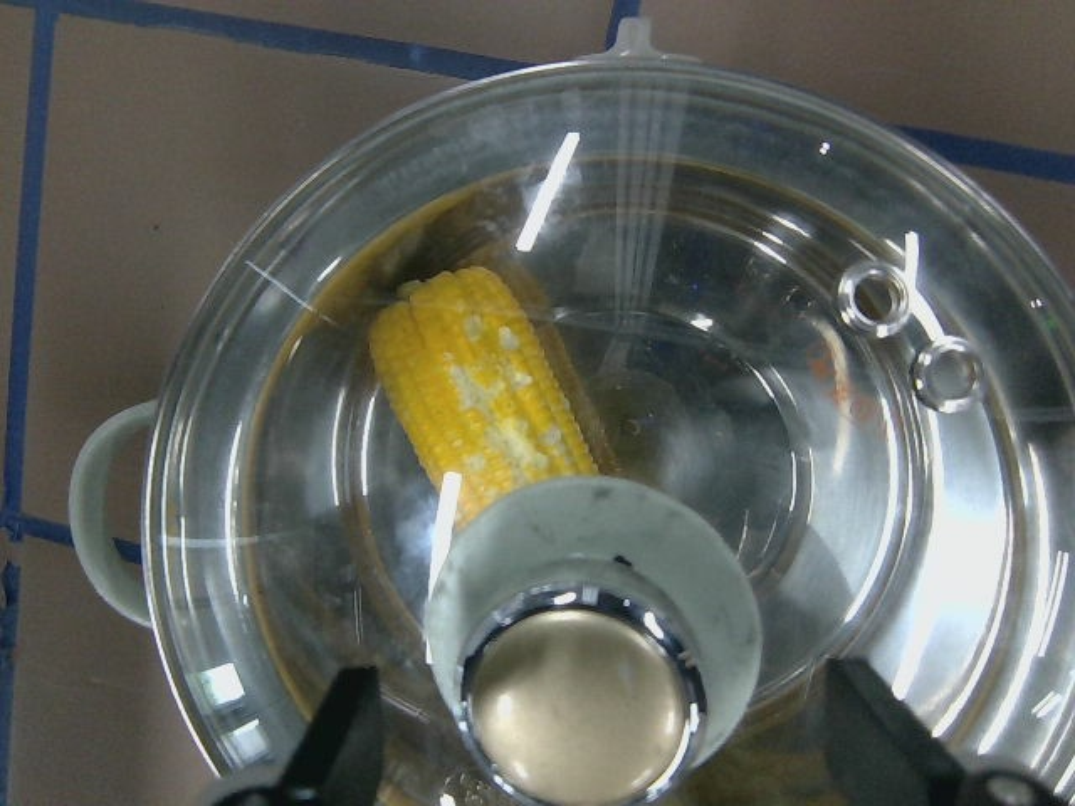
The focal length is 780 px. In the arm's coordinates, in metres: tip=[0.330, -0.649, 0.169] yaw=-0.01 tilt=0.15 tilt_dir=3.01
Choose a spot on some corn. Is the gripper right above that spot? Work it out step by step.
Corn: at (472, 387)
Where the gripper would land: (598, 684)
Offset right in the image: about -0.042 m
Offset up in the image: about 0.057 m
Image right, in the arm's axes = (cos(yaw), sin(yaw)) = (cos(-0.01), sin(-0.01)) = (1.000, -0.010)
Image up, in the arm's axes = (-sin(yaw), cos(yaw)) = (0.010, 1.000)
Move = offset right * image right + offset up * image up = -0.042 * (1.000, -0.010) + 0.057 * (0.010, 1.000) = (-0.041, 0.057) m
Target = tip + move = (0.330, -0.649) + (-0.041, 0.057) = (0.289, -0.592) m
Length of the move = sqrt((-0.041)^2 + 0.057^2) = 0.070 m
Lined up (within 0.02 m)? 0.070 >= 0.02, so no
